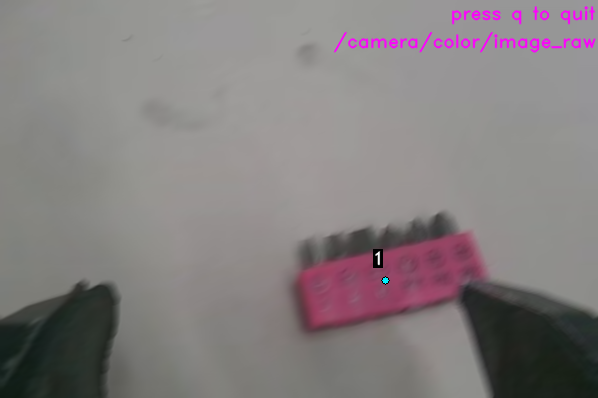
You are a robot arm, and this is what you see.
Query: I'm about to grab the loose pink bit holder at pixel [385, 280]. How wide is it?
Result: 1.8 cm
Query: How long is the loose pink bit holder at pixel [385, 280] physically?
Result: 5.2 cm
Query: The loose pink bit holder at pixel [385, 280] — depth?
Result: 13.5 cm
